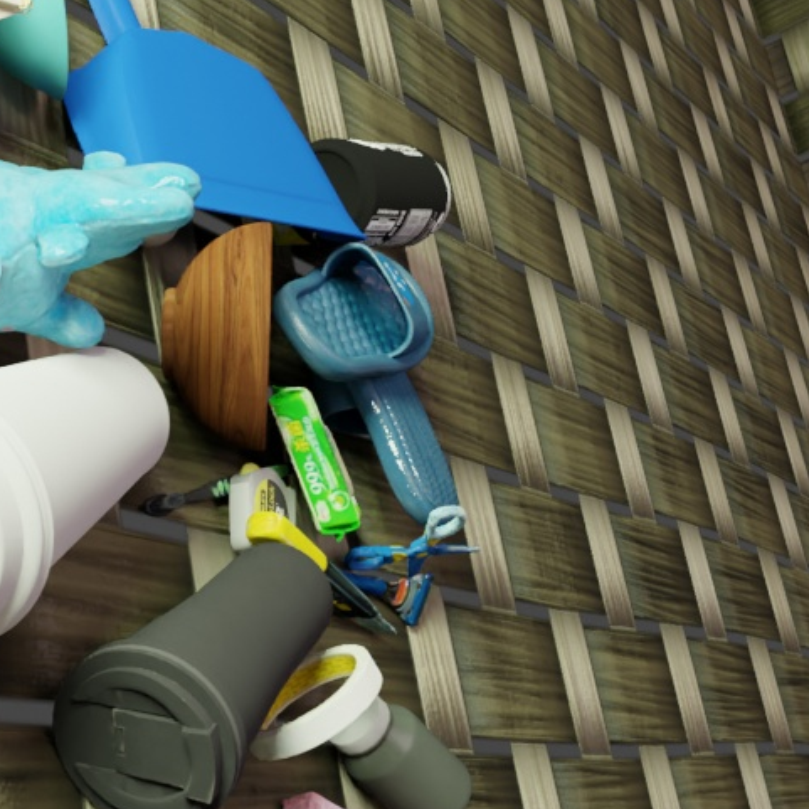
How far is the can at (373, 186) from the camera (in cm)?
119.4
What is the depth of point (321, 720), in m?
0.942
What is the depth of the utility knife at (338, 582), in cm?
105.0
